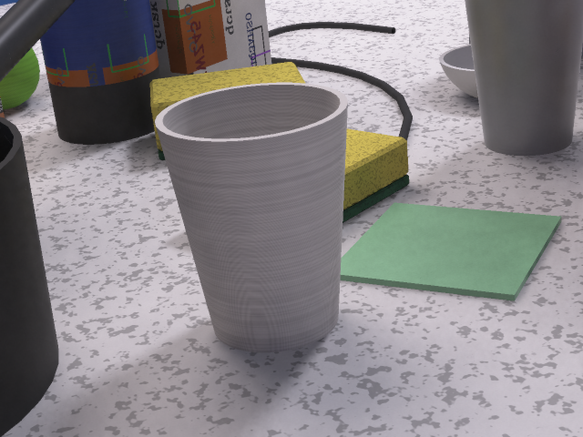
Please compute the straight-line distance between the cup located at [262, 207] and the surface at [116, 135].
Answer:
approx. 33.6 cm
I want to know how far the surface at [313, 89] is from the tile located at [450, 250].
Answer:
approx. 11.0 cm
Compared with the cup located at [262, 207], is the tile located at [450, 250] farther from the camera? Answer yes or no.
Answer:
yes
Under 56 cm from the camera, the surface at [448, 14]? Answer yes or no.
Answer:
no
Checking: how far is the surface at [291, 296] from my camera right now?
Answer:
approx. 42.5 cm
